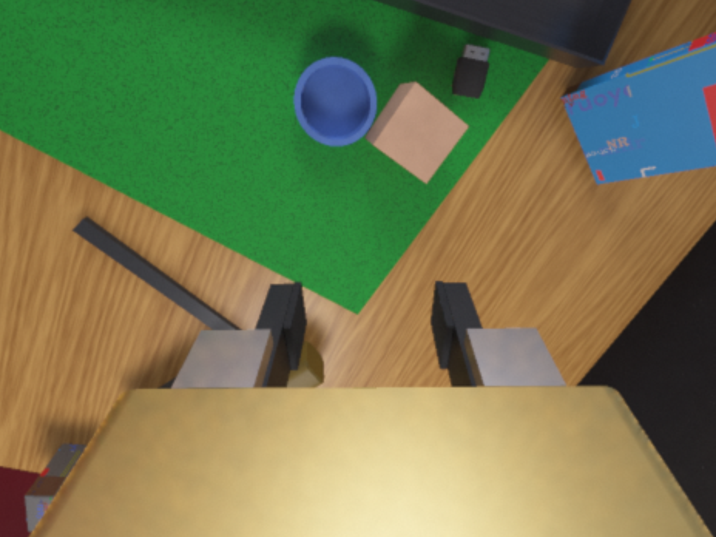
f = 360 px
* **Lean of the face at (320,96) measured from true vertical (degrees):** 90°
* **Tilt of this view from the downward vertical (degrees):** 26°
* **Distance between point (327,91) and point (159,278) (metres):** 0.197 m
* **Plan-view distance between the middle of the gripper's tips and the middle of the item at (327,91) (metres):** 0.058 m
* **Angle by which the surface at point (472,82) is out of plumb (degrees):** 89°
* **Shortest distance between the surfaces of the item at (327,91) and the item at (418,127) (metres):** 0.004 m
